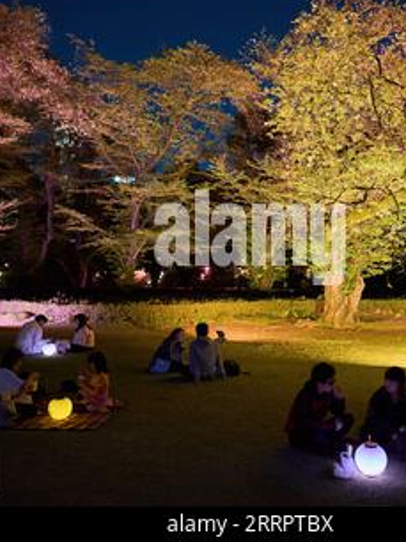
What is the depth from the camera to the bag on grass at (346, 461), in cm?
760.9
